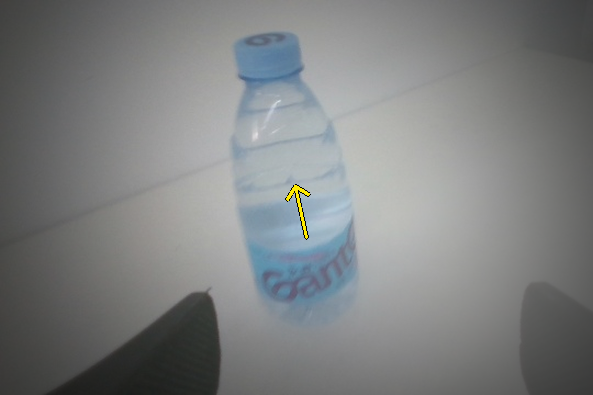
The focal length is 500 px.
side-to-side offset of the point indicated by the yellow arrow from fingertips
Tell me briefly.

Something like 1.3 inches to the left.

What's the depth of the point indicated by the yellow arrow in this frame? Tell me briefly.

Somewhere near 10.1 inches.

